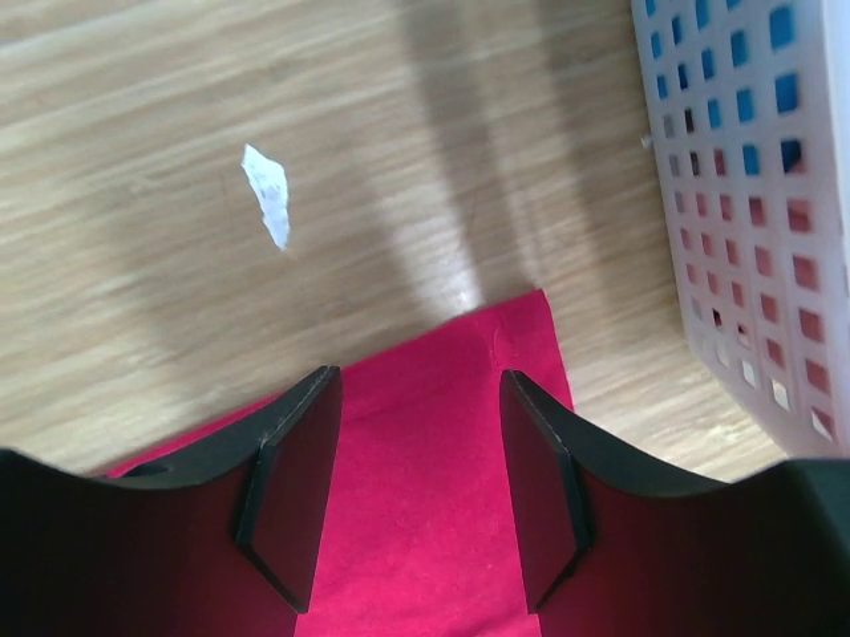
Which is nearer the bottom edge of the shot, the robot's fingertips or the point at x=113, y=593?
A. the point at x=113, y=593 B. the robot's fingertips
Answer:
A. the point at x=113, y=593
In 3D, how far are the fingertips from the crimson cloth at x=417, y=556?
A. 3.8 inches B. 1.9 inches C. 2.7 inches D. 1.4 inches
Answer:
C. 2.7 inches
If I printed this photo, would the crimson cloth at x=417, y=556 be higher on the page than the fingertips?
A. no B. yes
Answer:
A. no
